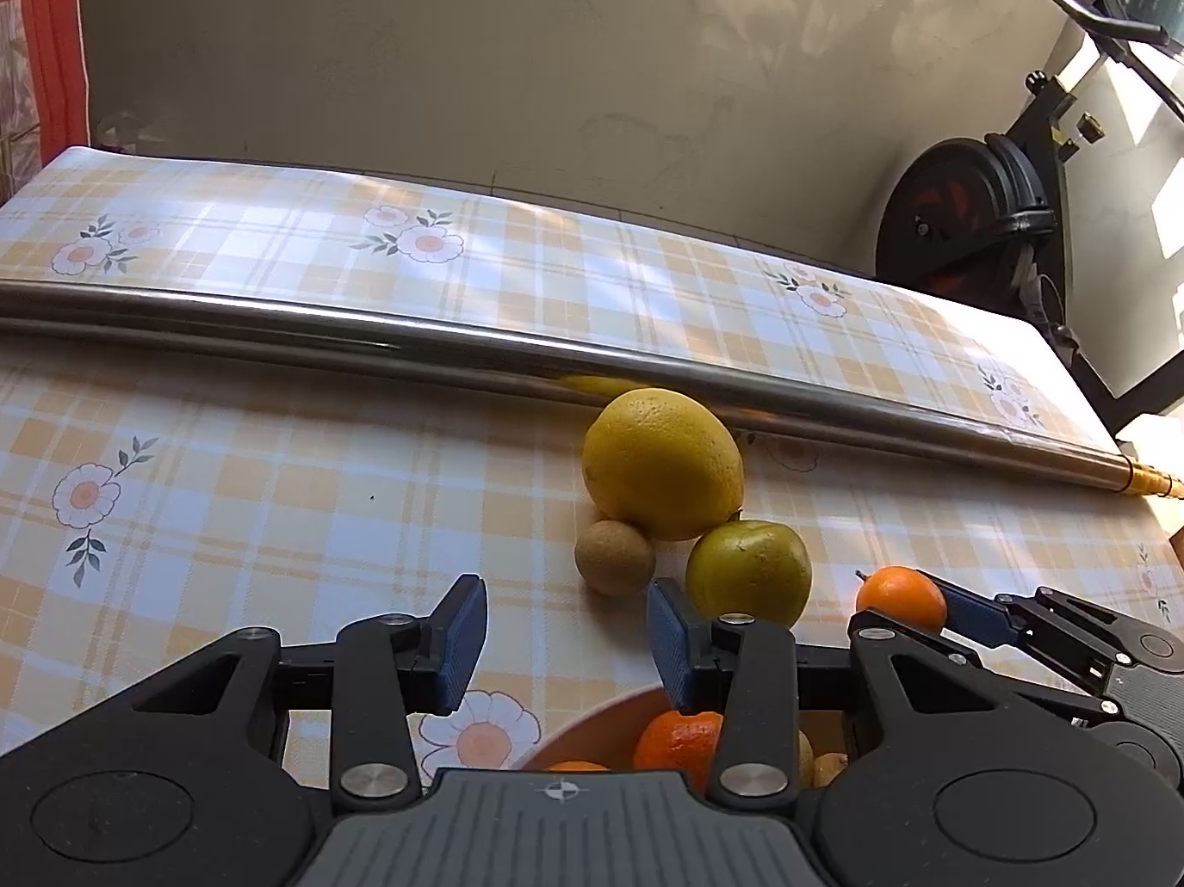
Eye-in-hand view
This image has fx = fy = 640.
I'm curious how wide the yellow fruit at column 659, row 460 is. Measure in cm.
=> The width of the yellow fruit at column 659, row 460 is 6.3cm.
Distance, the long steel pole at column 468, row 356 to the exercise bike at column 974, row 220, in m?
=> The direct distance between the long steel pole at column 468, row 356 and the exercise bike at column 974, row 220 works out to 1.196m.
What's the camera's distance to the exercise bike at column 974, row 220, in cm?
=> Relative to the camera, the exercise bike at column 974, row 220 sits at a depth of 102.1cm.
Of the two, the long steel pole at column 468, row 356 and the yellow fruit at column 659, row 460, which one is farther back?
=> When the long steel pole at column 468, row 356 and the yellow fruit at column 659, row 460 are compared by camera distance, the farther is the long steel pole.
